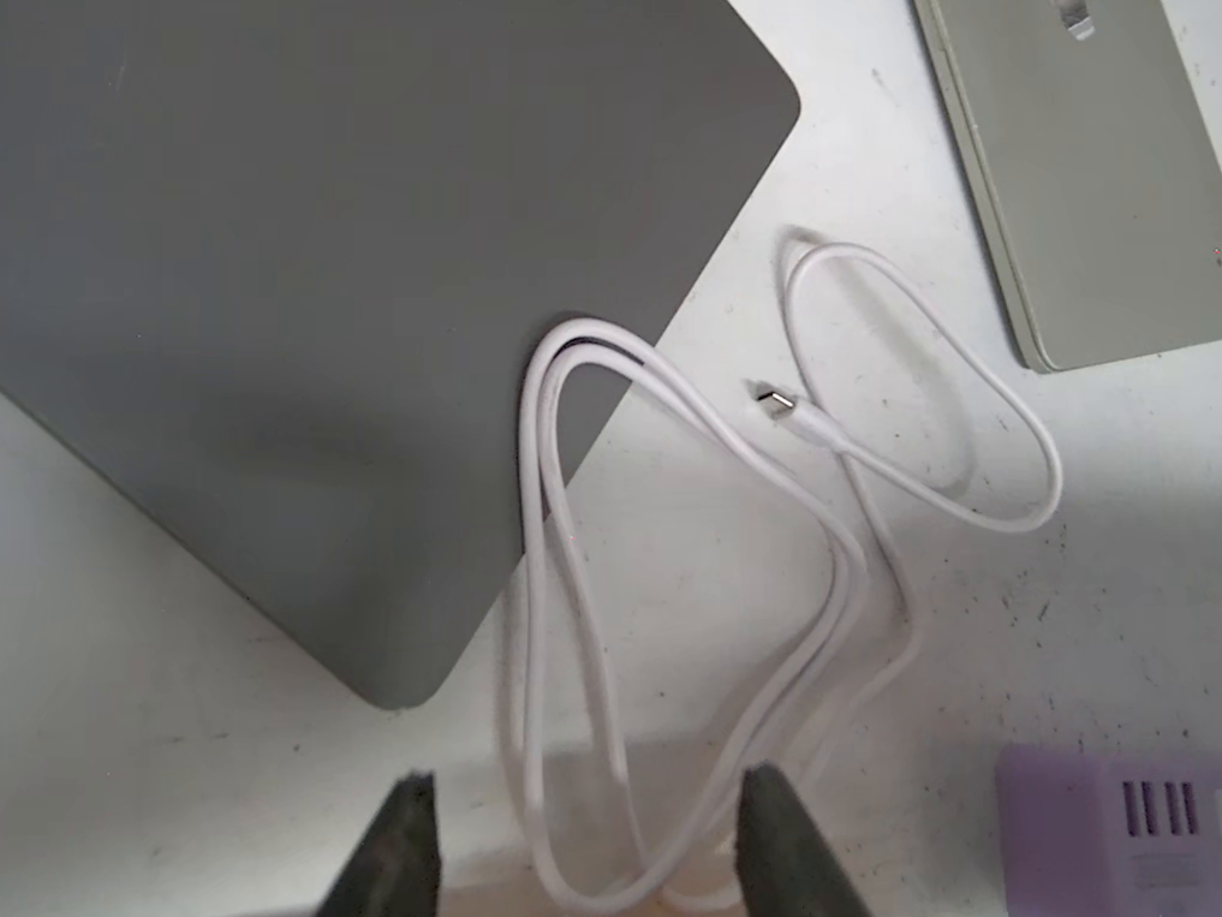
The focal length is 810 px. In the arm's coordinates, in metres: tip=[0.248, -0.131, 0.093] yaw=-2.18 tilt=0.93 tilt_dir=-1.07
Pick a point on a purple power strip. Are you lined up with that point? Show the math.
Purple power strip: pixel (1157, 852)
Spot straight below the gripper: (371, 745)
Error right in the image ~ 0.219 m
Error up in the image ~ -0.034 m
Image right, in the arm's axes = (cos(yaw), sin(yaw)) = (cos(-2.18), sin(-2.18)) = (-0.572, -0.820)
Image up, in the arm's axes = (-sin(yaw), cos(yaw)) = (0.820, -0.572)
Move = error right * image right + error up * image up = 0.219 * (-0.572, -0.820) + (-0.034) * (0.820, -0.572) = (-0.153, -0.160) m
New position = tip + move = (0.248, -0.131) + (-0.153, -0.160) = (0.095, -0.291) m
Distance to move = sqrt((-0.153)**2 + (-0.160)**2) = 0.221 m
Lined up (within 0.02 m)? 0.221 >= 0.02, so no
